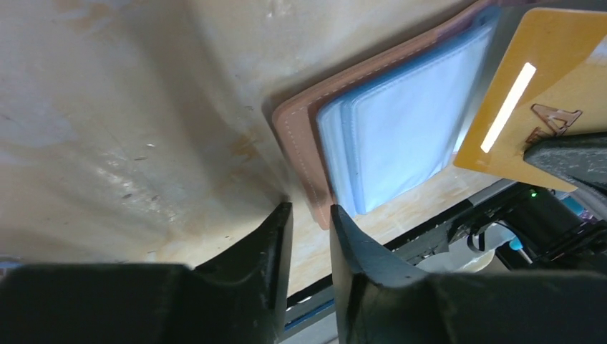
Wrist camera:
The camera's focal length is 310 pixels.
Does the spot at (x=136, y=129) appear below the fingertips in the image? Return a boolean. False.
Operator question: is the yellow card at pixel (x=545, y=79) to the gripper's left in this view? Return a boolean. False
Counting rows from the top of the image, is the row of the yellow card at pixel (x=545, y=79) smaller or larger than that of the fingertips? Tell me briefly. The row number is smaller for the yellow card at pixel (x=545, y=79).
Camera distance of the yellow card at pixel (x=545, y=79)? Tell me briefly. 106 mm from the camera.
